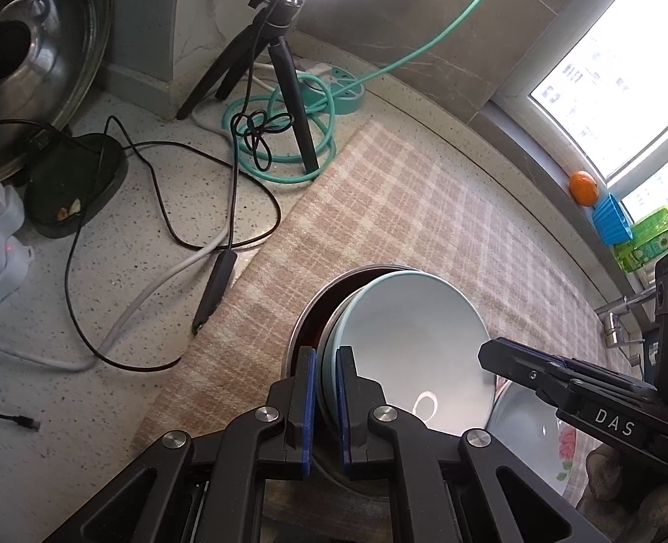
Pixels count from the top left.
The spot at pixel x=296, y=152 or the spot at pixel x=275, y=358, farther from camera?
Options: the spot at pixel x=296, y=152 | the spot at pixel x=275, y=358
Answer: the spot at pixel x=296, y=152
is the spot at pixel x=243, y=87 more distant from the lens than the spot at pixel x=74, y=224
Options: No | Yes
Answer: Yes
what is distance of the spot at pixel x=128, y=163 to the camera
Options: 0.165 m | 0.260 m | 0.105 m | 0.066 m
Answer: 0.260 m
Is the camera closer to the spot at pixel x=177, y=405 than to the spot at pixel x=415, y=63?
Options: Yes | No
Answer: Yes
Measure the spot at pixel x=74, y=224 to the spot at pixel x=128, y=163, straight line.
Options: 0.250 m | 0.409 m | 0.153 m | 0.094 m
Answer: 0.094 m
